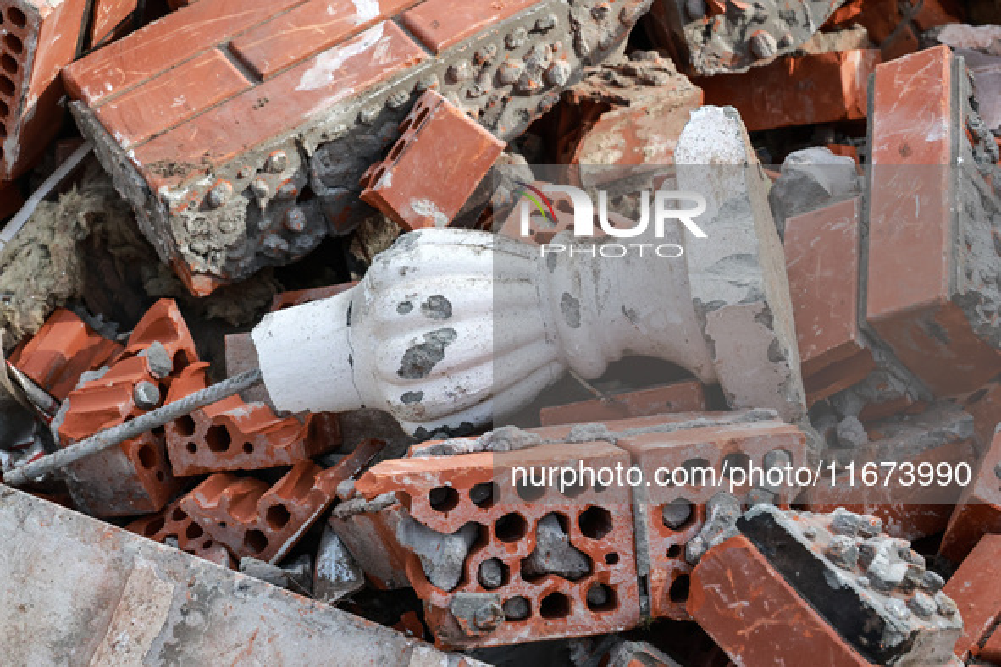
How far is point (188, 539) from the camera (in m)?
3.299
